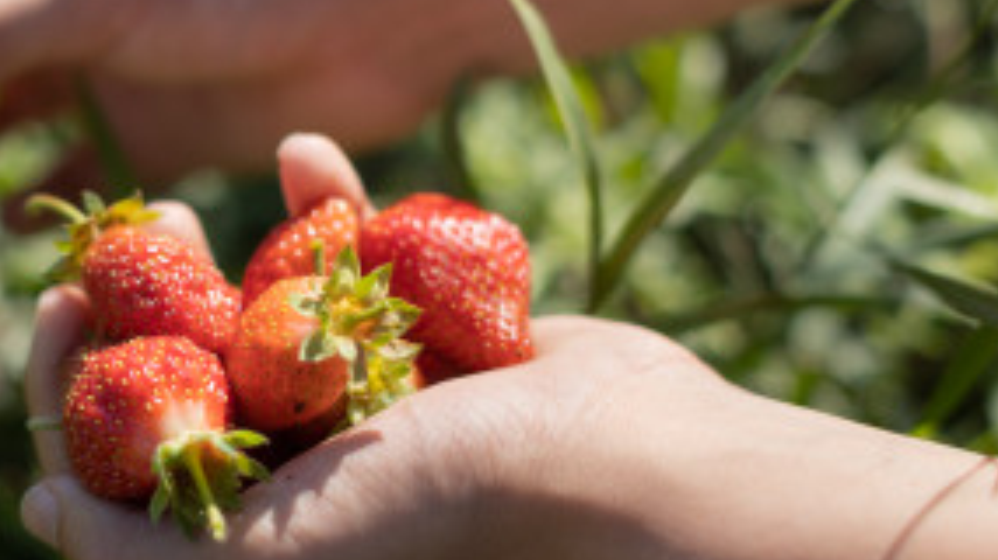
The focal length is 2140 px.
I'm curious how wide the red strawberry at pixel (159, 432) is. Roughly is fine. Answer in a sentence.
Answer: I'd say 32 mm.
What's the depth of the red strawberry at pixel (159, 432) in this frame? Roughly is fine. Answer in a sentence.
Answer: The red strawberry at pixel (159, 432) sits about 389 mm away.
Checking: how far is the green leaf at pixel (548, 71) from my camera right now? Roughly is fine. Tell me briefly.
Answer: Maybe 453 mm.
